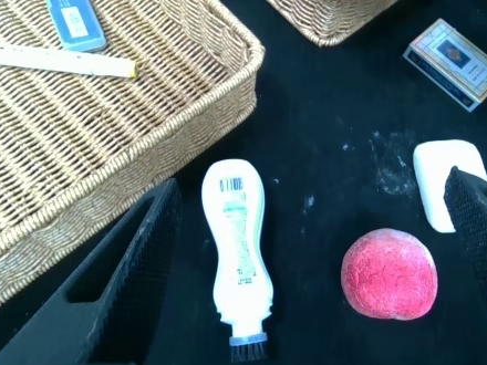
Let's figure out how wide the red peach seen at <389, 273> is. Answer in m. 0.067 m
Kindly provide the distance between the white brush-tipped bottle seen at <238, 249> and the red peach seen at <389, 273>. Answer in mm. 105 mm
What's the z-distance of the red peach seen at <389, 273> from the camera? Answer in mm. 238 mm
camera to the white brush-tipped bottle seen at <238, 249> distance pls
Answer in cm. 25.7 cm
